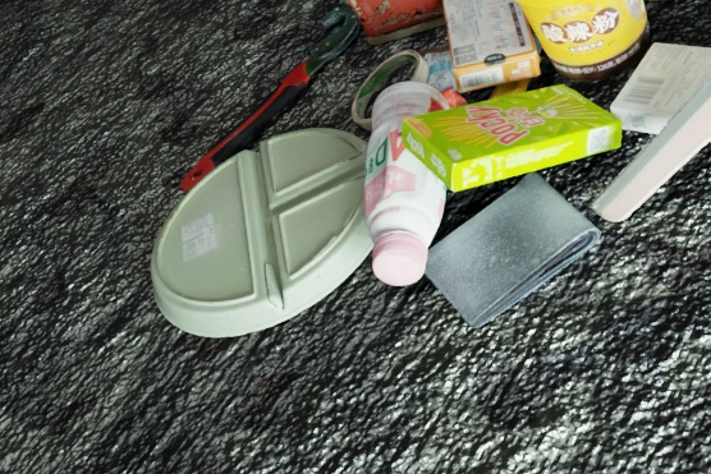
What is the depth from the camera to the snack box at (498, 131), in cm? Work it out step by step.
Edge pixels: (419, 160), (610, 112)
Physical span across the line of sight: about 15.6 cm
Apparent span = sqrt((610 - 419)^2 + (160 - 112)^2) = 197 px
Focal length: about 1170 px
Distance = focal length * physical span / apparent span = 1170 * 15.6 / 197 = 92.6 cm
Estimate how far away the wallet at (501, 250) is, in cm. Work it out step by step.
Edge pixels: (447, 299), (571, 204)
Physical span across the line of sight: about 11.9 cm
Apparent span = sqrt((571 - 447)^2 + (299 - 204)^2) = 156 px
Distance = focal length * physical span / apparent span = 1170 * 11.9 / 156 = 89.2 cm
